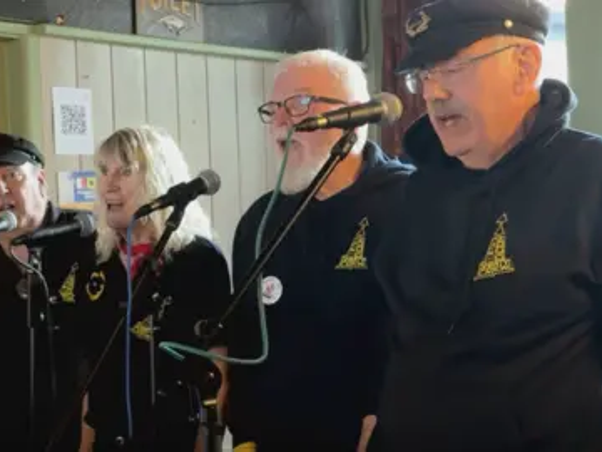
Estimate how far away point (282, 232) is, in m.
1.53
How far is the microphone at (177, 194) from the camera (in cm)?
177.2
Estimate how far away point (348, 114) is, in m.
1.55
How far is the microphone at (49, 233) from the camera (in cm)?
233.9
